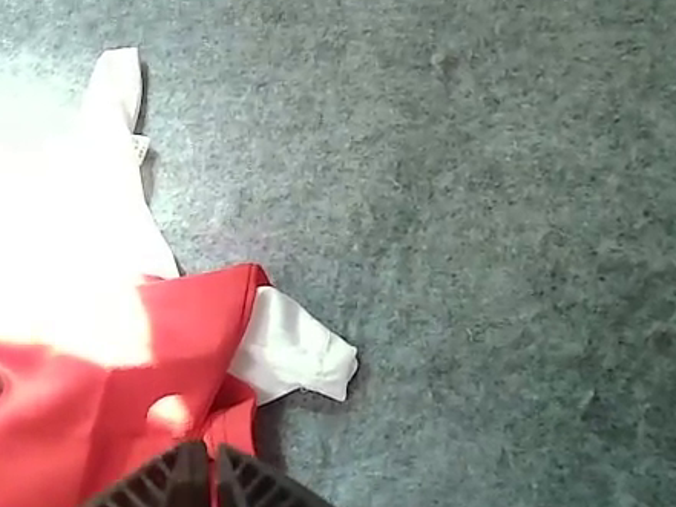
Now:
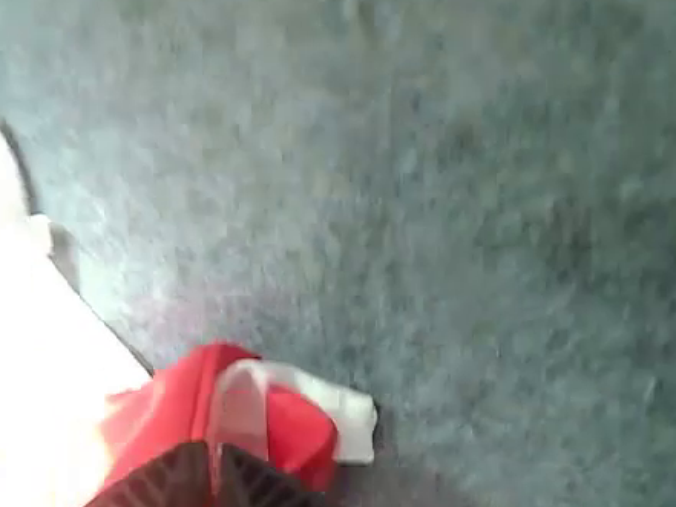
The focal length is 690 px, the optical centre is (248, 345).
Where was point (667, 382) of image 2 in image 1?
[603, 398]
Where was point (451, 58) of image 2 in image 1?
[501, 115]
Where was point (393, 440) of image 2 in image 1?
[364, 386]
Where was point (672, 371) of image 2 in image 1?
[609, 391]
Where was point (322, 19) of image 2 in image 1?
[414, 61]
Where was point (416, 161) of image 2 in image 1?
[451, 180]
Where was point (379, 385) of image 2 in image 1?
[366, 338]
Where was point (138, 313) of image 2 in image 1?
[192, 229]
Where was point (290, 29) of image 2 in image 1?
[387, 61]
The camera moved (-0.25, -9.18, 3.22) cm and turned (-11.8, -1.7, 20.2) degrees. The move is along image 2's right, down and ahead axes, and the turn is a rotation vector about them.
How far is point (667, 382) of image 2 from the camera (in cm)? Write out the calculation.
Same point in image 1: (603, 398)
Lens distortion: small
Corrected for the turn = (603, 398) rotated by (11.8, 1.7, -20.2) degrees = (609, 122)
Parallax in y = 122 - 382 = -260 px
Pixels from centre = 122 - 345 = -223 px
Depth = (focal length × move down - pixels from centre × move ahead) / parallax = (690 × (-9.18) - (-223) × 3.22) / (-260) = (-6334.2 - (-718.06)) / (-260) = -5616.14 / (-260) = 21.6 cm
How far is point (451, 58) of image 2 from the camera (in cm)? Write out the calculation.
Same point in image 1: (501, 115)
Lens distortion: small
Corrected for the turn = (501, 115) rotated by (11.8, 1.7, -20.2) degrees = (420, -148)
Parallax in y = -148 - 58 = -206 px
Pixels from centre = -148 - 345 = -493 px
Depth = (focal length × move down - pixels from centre × move ahead) / parallax = (690 × (-9.18) - (-493) × 3.22) / (-206) = (-6334.2 - (-1587.46)) / (-206) = -4746.74 / (-206) = 23.0 cm
